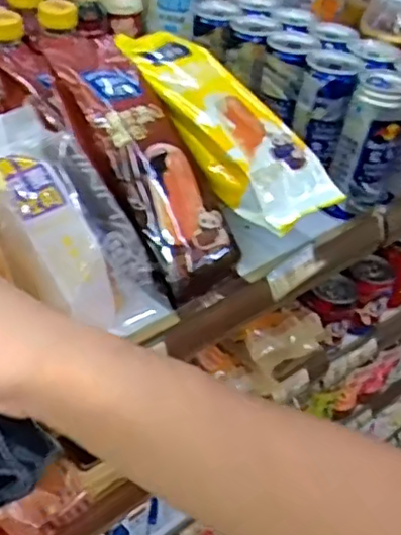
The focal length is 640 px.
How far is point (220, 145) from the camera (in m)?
0.54
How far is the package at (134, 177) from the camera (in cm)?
53.4
